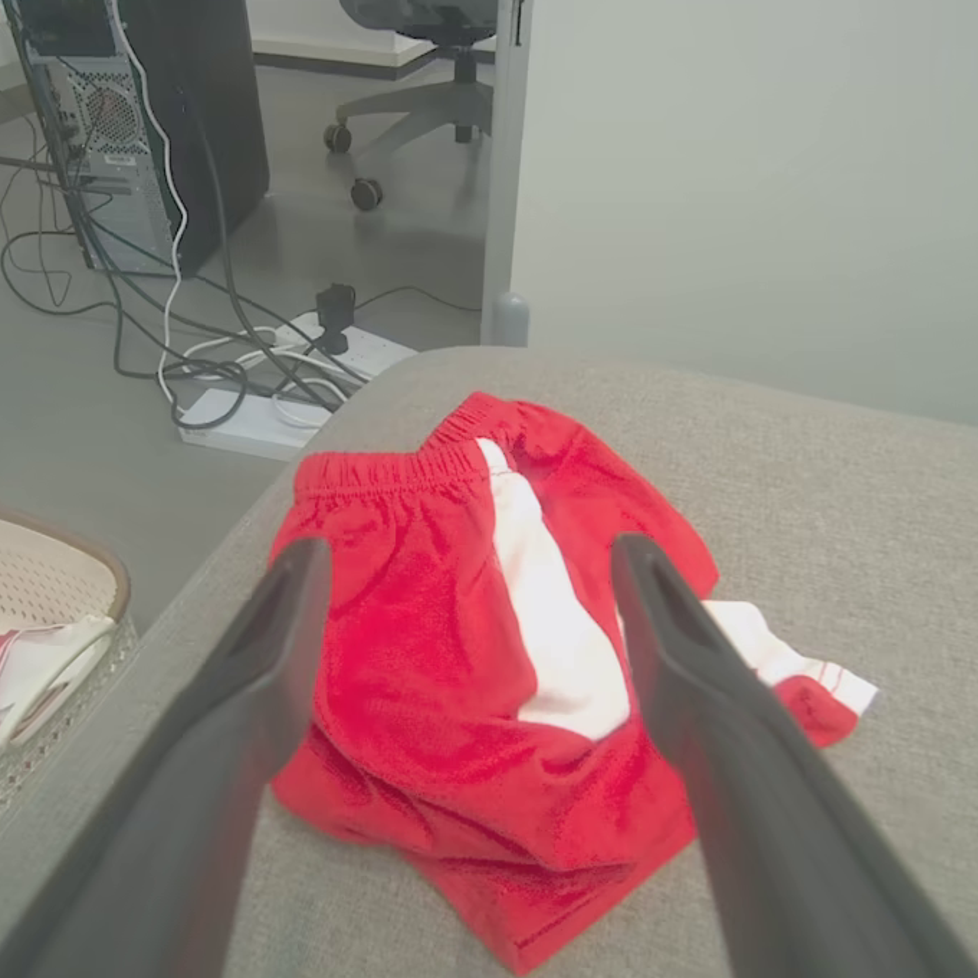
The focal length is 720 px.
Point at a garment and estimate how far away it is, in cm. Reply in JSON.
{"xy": [478, 762], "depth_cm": 18.6}
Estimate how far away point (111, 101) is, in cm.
100.4
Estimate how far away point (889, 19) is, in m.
0.509
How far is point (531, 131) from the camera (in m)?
0.646
